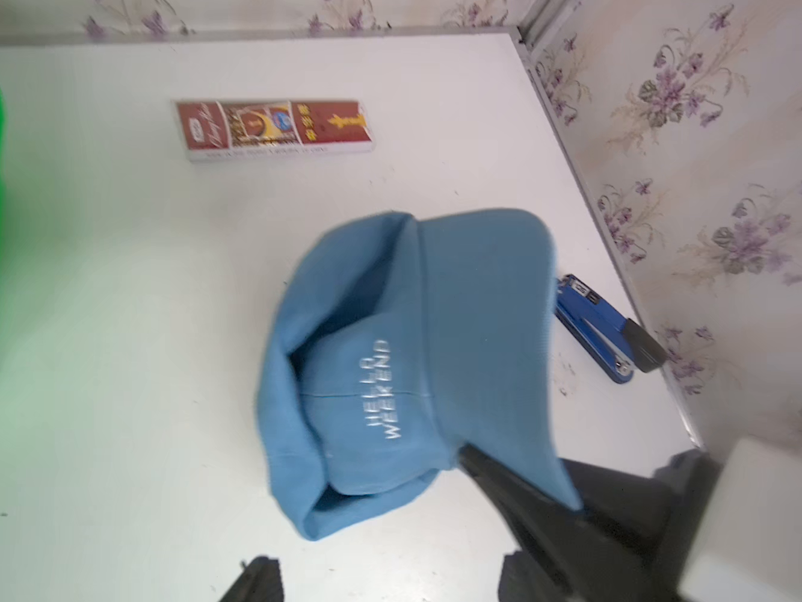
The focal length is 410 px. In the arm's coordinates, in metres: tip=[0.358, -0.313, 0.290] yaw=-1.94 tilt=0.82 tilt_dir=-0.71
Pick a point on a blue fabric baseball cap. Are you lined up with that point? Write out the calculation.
Blue fabric baseball cap: pixel (407, 353)
Spot straight below the gripper: (297, 506)
Gap right in the image ≈ 0.032 m
Gap up in the image ≈ 0.070 m
Image right, in the arm's axes = (cos(yaw), sin(yaw)) = (cos(-1.94), sin(-1.94)) = (-0.361, -0.933)
Image up, in the arm's axes = (-sin(yaw), cos(yaw)) = (0.933, -0.361)
Move = gap right × image right + gap up × image up = 0.032 × (-0.361, -0.933) + 0.070 × (0.933, -0.361) = (0.054, -0.055) m
New position = tip + move = (0.358, -0.313) + (0.054, -0.055) = (0.412, -0.368) m
Distance to move = √(0.054² + (-0.055)²) = 0.077 m
Lined up (within 0.02 m)? 0.077 ≥ 0.02, so no
